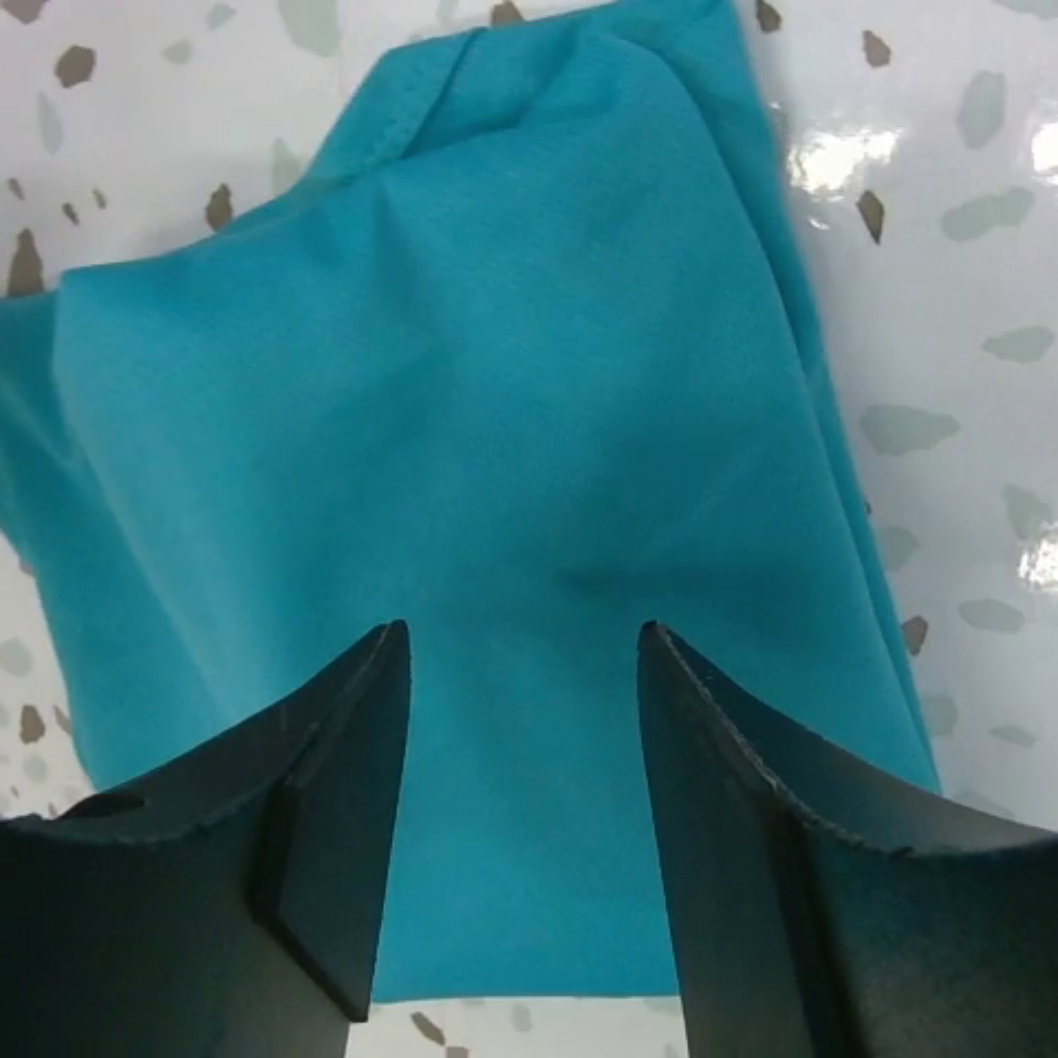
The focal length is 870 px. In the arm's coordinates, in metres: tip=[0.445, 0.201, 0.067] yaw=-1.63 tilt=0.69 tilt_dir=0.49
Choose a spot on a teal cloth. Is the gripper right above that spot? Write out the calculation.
Teal cloth: at (490, 391)
Going straight down, the gripper lands at: (565, 605)
Gap right in the image ≈ -0.013 m
Gap up in the image ≈ 0.041 m
Image right, in the arm's axes = (cos(yaw), sin(yaw)) = (cos(-1.63), sin(-1.63)) = (-0.059, -0.998)
Image up, in the arm's axes = (-sin(yaw), cos(yaw)) = (0.998, -0.059)
Move = gap right · image right + gap up · image up = -0.013 · (-0.059, -0.998) + 0.041 · (0.998, -0.059) = (0.042, 0.011) m
Target = tip + move = (0.445, 0.201) + (0.042, 0.011) = (0.487, 0.212) m
Length of the move = √(0.042² + 0.011²) = 0.043 m
Lined up (within 0.02 m)? 0.043 ≥ 0.02, so no
